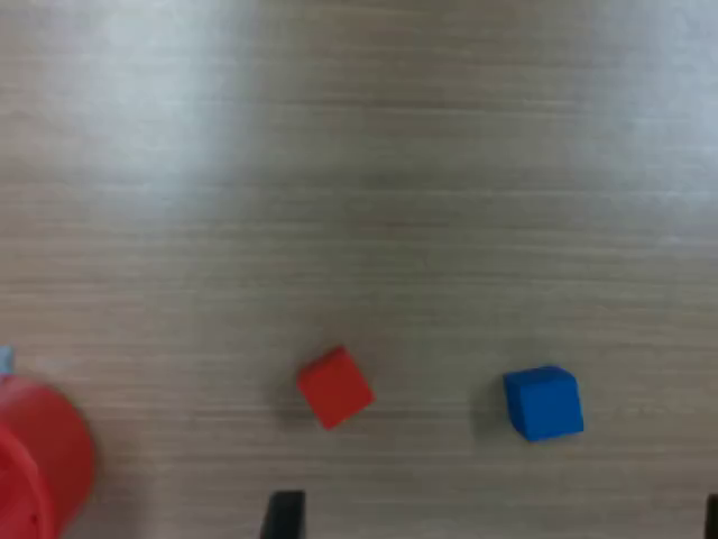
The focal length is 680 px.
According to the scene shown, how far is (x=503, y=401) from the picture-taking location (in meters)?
0.328

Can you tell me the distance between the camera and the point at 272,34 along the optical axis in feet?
1.021

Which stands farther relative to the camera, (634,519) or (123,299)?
(634,519)

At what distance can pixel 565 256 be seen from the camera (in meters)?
0.327

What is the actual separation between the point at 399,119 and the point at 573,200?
91 mm

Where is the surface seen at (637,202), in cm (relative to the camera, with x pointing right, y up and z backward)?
(13.3, 3.3, -32.8)

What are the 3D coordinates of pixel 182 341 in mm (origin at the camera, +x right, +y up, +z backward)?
(-81, -32, -316)

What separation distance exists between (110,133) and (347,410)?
0.162m

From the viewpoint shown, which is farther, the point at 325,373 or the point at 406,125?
the point at 406,125

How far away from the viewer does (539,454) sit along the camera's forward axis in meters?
0.331

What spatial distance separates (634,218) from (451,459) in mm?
144

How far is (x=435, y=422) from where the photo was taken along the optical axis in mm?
327

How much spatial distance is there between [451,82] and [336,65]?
5.4 centimetres

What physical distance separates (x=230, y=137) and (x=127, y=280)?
0.080m

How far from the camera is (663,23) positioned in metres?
0.324

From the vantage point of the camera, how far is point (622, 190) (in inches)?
12.86

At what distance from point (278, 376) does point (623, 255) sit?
173mm

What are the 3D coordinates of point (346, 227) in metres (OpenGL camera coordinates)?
(-0.006, 0.021, -0.318)

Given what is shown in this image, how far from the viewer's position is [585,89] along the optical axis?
0.323m

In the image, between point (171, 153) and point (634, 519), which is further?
point (634, 519)

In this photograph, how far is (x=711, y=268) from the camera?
1.089 feet
